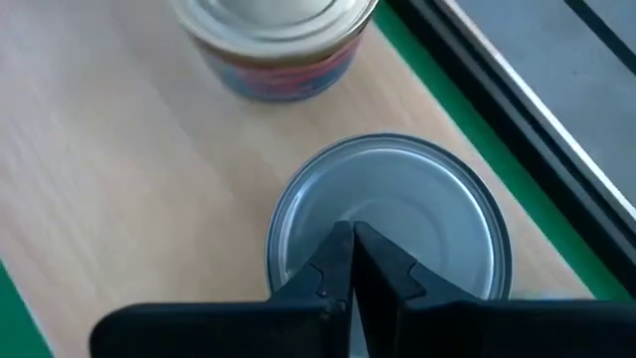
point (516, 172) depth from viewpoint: 20.3 cm
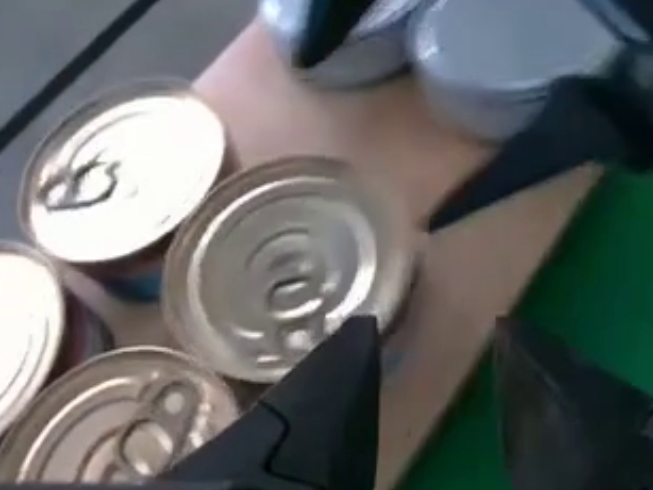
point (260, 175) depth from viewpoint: 24.9 cm
